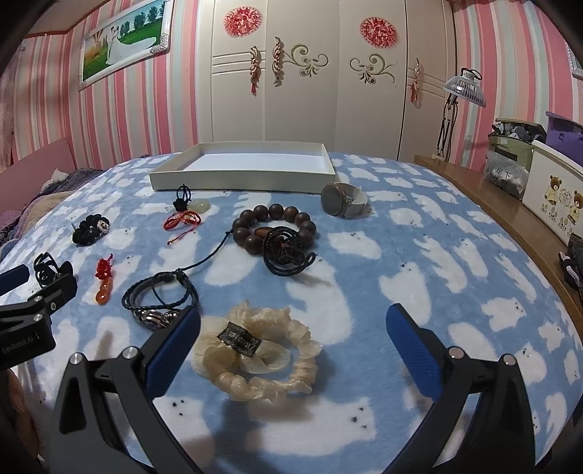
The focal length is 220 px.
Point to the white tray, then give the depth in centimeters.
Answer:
(241, 179), 33.7 centimeters

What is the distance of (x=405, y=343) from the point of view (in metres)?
0.083

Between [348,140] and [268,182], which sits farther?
[348,140]

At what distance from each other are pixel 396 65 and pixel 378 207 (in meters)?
1.180

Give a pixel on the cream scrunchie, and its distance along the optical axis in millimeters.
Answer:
(255, 350), 125 millimeters

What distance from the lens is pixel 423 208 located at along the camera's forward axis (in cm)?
32.6

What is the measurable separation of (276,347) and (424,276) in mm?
163

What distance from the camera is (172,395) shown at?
0.100m

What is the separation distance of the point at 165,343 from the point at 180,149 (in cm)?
212.5

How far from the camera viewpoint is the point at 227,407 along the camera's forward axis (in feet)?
0.329

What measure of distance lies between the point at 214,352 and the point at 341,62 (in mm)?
1340

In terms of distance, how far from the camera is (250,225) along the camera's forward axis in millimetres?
258

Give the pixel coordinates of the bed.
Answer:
[419, 255]

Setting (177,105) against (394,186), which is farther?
(177,105)

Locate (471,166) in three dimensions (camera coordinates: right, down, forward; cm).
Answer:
(107.9, -44.1, 97.1)

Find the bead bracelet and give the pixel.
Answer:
[276, 211]

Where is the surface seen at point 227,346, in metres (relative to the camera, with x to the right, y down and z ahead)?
(-0.039, 0.065, 0.122)

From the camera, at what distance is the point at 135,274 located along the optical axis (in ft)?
0.604

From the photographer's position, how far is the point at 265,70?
0.946m

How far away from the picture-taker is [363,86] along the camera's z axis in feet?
3.229

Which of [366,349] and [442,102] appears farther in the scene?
[442,102]
